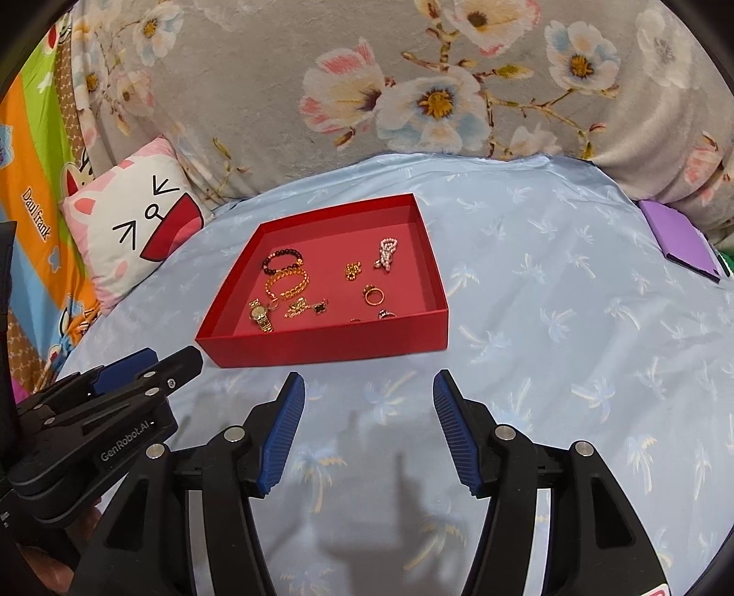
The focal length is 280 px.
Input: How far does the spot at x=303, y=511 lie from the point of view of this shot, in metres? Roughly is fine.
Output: About 0.16 m
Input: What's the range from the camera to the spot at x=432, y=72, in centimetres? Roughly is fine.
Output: About 36 cm
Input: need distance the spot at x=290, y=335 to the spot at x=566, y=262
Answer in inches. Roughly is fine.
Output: About 13 in
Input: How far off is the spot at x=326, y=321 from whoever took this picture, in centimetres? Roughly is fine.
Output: About 30 cm
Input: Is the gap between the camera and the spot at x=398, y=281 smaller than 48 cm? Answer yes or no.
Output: Yes
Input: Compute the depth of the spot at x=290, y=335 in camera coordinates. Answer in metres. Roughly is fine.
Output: About 0.23 m
